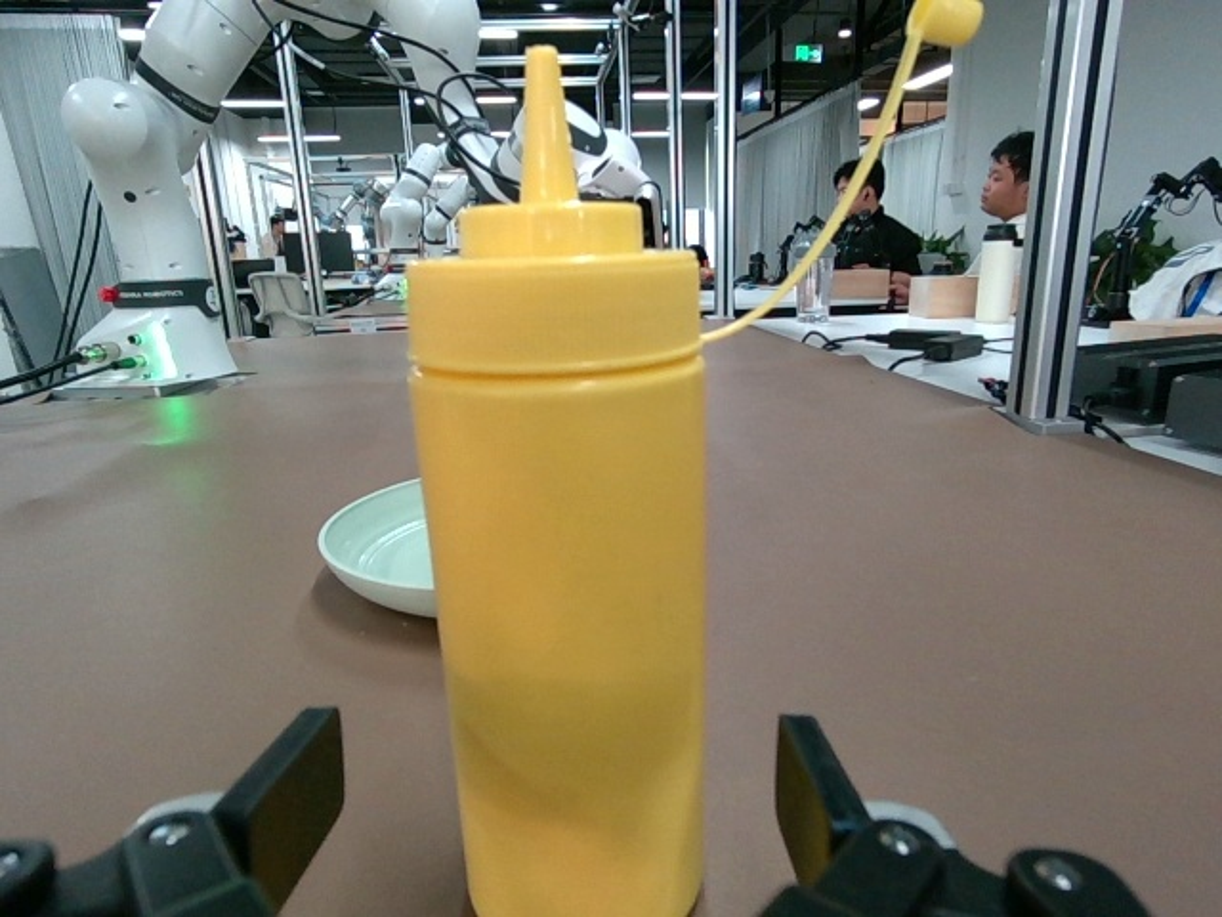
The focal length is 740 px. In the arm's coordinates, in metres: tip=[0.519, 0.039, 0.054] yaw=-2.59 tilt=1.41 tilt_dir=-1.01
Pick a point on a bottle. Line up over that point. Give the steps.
Bottle: pixel (558, 363)
Spot straight below the gripper: (567, 730)
Error right in the image ≈ 0.004 m
Error up in the image ≈ -0.012 m, after correcting for the viewing angle (in raw pixels, the point is above the landing spot)
Image right, in the arm's axes = (cos(yaw), sin(yaw)) = (cos(-2.59), sin(-2.59)) = (-0.852, -0.524)
Image up, in the arm's axes = (-sin(yaw), cos(yaw)) = (0.524, -0.852)
Move = error right × image right + error up × image up = 0.004 × (-0.852, -0.524) + (-0.012) × (0.524, -0.852) = (-0.010, 0.008) m
Goal = tip + move = (0.519, 0.039) + (-0.010, 0.008) = (0.509, 0.047) m
Distance to move = √((-0.010)² + 0.008²) = 0.013 m
Lined up before moving (within 0.02 m)? 0.013 < 0.02, so yes
